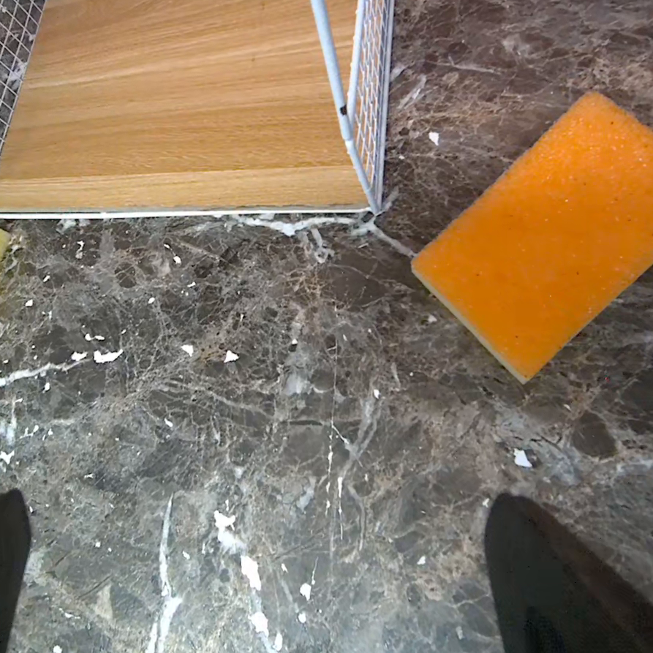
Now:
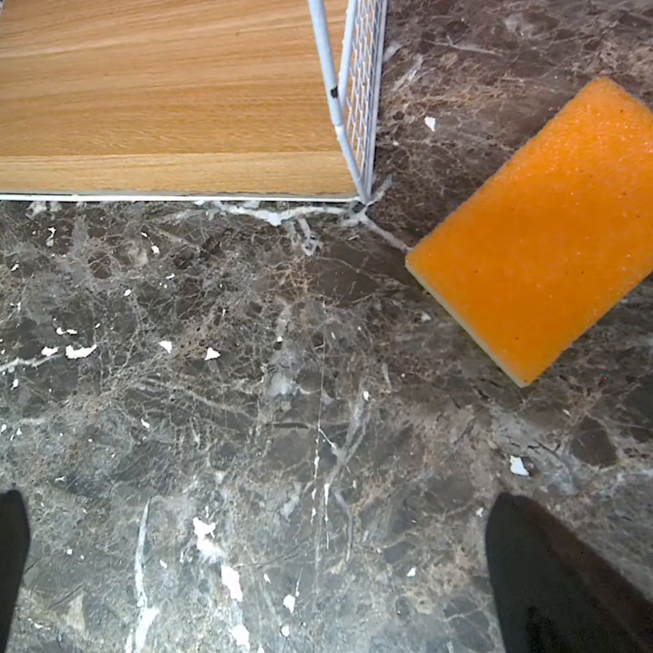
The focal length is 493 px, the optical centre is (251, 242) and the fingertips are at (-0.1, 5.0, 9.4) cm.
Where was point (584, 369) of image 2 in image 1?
[583, 365]
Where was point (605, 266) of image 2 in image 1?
[599, 267]
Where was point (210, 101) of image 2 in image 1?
[229, 122]
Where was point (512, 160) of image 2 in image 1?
[510, 170]
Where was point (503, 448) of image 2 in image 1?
[507, 442]
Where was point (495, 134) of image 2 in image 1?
[495, 146]
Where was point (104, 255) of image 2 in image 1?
[130, 266]
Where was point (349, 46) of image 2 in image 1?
[357, 68]
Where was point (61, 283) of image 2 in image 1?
[89, 292]
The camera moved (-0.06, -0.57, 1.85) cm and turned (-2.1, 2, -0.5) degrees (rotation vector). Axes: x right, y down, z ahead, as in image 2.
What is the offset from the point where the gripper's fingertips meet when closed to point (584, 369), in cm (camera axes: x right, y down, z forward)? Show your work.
In image 1: (583, 365)
Lens distortion: small
With the camera's turn undone = (583, 365) rotated by (2.1, -2, 0.5) degrees = (555, 346)
Disparity in x = 555 - 584 = -29 px
Pixels from centre = 555 - 251 = 304 px
Depth = (focal length * move right - pixels from centre * move ahead) / disparity = (493 * (-0.06) - 304 * 1.85) / (-29) = (-29.58 - 562.4) / (-29) = -591.98 / (-29) = 20.4 cm
Right of the camera ≈ 13.8 cm
Down from the camera ≈ 4.9 cm
From the fingertips = (right, down, depth) - fingertips = (13.8, 4.9, 20.4) - (-0.1, 5.0, 9.4) = (13.9, -0.1, 11.0) cm
Is that point where the fingertips would close? no
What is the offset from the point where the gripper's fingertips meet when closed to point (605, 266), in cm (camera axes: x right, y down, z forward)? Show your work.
In image 1: (599, 267)
Lens distortion: small
With the camera's turn undone = (599, 267) rotated by (2.1, -2, 0.5) degrees = (573, 251)
Disparity in x = 573 - 605 = -32 px
Pixels from centre = 573 - 251 = 322 px
Depth = (focal length * move right - pixels from centre * move ahead) / disparity = (493 * (-0.06) - 322 * 1.85) / (-32) = (-29.58 - 595.7) / (-32) = -625.28 / (-32) = 19.5 cm
Right of the camera = (x - centre x) * depth / focal length = (605 - 251) * 19.5 / 493 = 14.0 cm
Down from the camera = (y - centre y) * depth / focal length = (266 - 242) * 19.5 / 493 = 0.9 cm
From the fingertips = (right, down, depth) - fingertips = (14.0, 0.9, 19.5) - (-0.1, 5.0, 9.4) = (14.1, -4.1, 10.1) cm
Is that point where the fingertips would close? no
